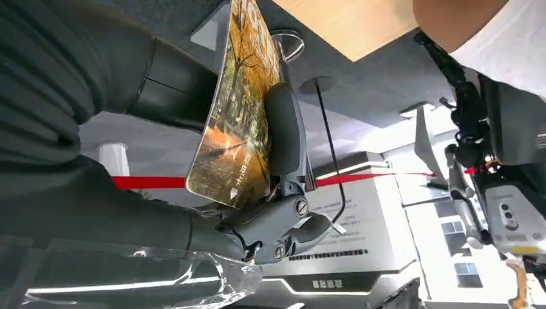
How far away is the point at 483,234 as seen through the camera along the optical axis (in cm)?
166.7

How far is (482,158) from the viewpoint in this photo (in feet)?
5.730

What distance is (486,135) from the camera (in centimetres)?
177.7

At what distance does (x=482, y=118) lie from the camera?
1807 mm

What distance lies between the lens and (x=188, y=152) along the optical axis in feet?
11.232

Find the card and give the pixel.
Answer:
(235, 109)

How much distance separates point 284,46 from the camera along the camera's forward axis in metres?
1.861

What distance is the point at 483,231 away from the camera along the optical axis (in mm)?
1677
